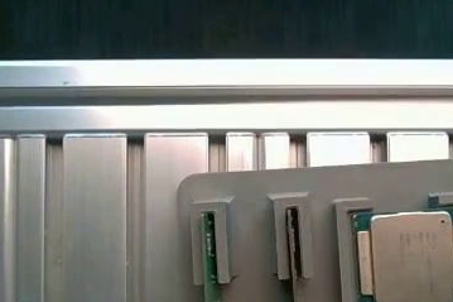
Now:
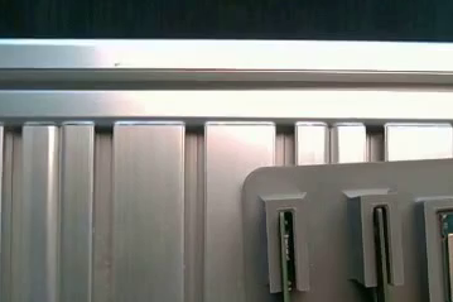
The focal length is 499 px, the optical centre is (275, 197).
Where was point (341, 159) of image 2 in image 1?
[267, 166]
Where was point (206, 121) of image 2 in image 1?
[146, 133]
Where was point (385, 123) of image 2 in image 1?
[307, 132]
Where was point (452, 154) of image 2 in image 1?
[368, 160]
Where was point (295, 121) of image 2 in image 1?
[226, 132]
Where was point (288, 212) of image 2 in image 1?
[210, 214]
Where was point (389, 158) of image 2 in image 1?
[310, 164]
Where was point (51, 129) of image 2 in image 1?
[6, 141]
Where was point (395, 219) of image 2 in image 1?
[305, 219]
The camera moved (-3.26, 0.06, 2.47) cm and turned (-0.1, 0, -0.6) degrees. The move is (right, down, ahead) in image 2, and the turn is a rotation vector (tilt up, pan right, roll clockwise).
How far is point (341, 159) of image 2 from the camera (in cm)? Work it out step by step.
Same point in image 1: (267, 166)
Lens distortion: small
With the camera's turn undone = (267, 166) rotated by (0.1, 0, 0.6) degrees = (267, 165)
Disparity in x = 267 - 341 = -74 px
Pixels from centre = 267 - 275 = -8 px
Depth = (focal length * move right - pixels from centre * move ahead) / disparity = (499 * (-3.26) - (-8) * 2.47) / (-74) = (-1626.74 - (-19.76)) / (-74) = -1606.98 / (-74) = 21.7 cm
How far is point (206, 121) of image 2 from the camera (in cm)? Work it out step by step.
Same point in image 1: (146, 133)
Lens distortion: small
With the camera's turn undone = (146, 133) rotated by (0.1, 0, 0.6) degrees = (147, 131)
Disparity in x = 147 - 206 = -59 px
Pixels from centre = 147 - 275 = -128 px
Depth = (focal length * move right - pixels from centre * move ahead) / disparity = (499 * (-3.26) - (-128) * 2.47) / (-59) = (-1626.74 - (-316.16)) / (-59) = -1310.58 / (-59) = 22.2 cm
